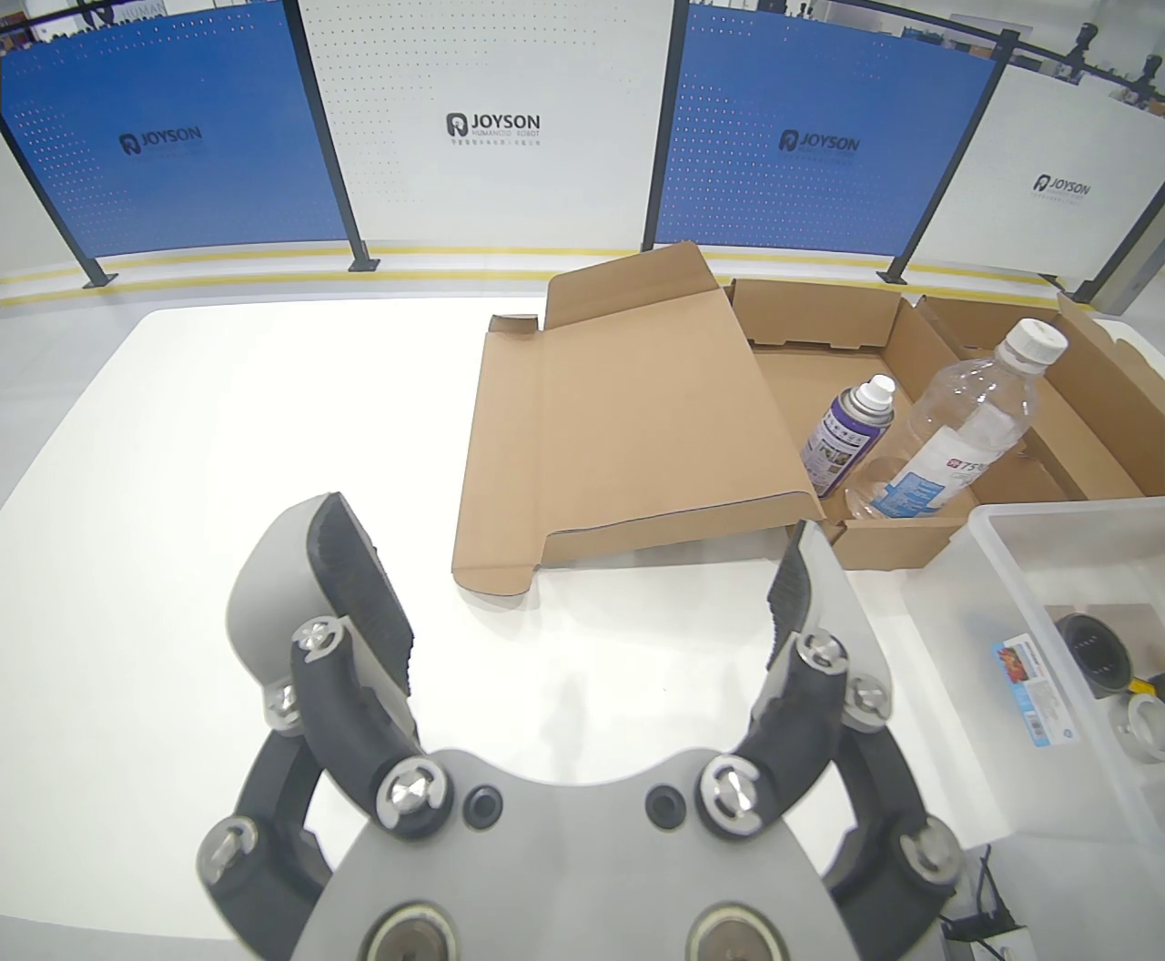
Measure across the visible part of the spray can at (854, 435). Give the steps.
Real span ≈ 4.6 cm
Edges: (826, 411), (871, 450)
Span in pixels = √((871 - 826)² + (450 - 411)²) = 60 px
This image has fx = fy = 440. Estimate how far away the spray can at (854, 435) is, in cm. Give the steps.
Distance from the camera = focal length · real span / span in pixels = 440 · 4.6 / 60 = 33.7 cm
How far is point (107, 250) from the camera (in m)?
2.037
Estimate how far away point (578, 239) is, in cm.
217.2
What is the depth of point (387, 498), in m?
0.368
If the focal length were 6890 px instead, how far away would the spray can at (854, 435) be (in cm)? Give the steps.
Distance from the camera = focal length · real span / span in pixels = 6890 · 4.6 / 60 = 528.2 cm
